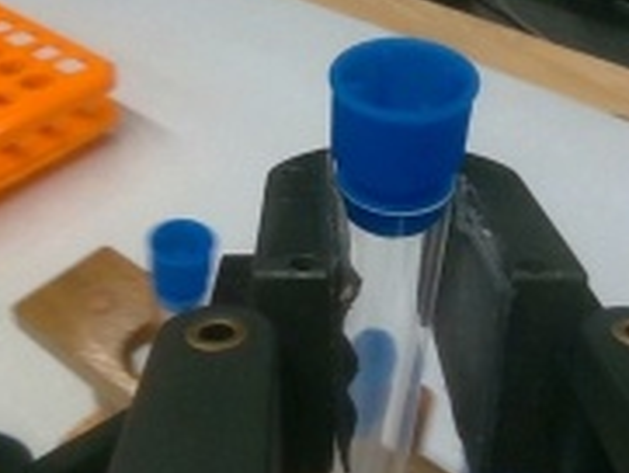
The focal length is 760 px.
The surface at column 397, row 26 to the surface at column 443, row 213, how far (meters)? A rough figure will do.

0.51

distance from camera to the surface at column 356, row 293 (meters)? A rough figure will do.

0.09

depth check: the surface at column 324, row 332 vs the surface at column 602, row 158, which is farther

surface at column 602, row 158

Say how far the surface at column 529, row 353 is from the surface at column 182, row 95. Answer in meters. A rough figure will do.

0.40

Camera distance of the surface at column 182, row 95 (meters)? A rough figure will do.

0.46

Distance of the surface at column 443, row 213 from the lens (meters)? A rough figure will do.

0.08

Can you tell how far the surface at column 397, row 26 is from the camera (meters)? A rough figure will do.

0.57

